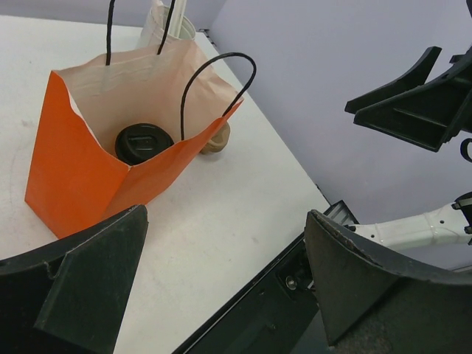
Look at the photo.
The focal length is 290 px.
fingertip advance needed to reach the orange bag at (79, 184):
108 millimetres
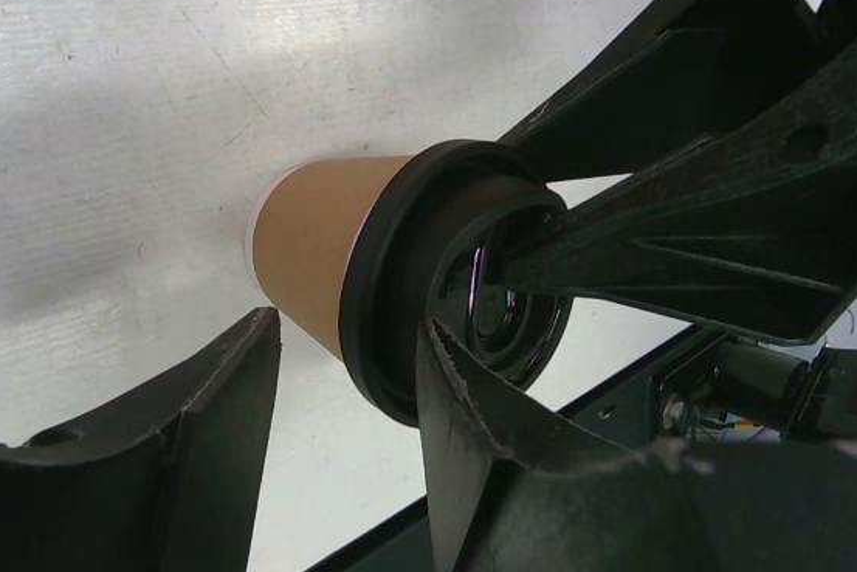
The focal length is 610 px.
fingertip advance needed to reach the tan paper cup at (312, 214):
50 millimetres
